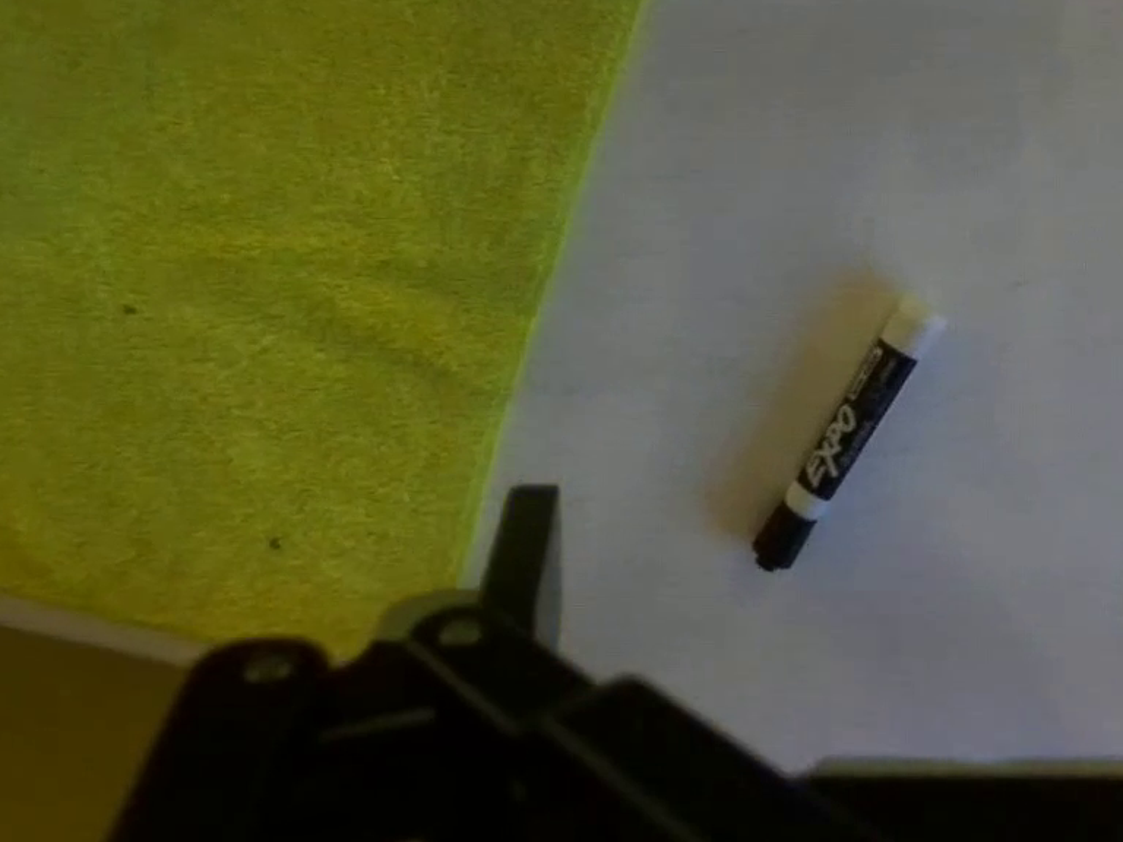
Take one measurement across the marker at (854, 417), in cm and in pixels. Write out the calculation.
Real size ≈ 12.6 cm
Opposite edges: (764, 569), (922, 305)
Apparent size = √((922 − 764)² + (569 − 305)²) = 308 px
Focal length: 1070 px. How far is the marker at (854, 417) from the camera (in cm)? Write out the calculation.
Depth = focal length × real size / apparent size = 1070 × 12.6 / 308 = 43.8 cm
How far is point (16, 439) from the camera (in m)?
0.445
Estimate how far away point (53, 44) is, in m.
0.393
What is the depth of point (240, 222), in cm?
41.1
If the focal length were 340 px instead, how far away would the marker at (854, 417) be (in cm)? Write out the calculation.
Depth = focal length × real size / apparent size = 340 × 12.6 / 308 = 13.9 cm
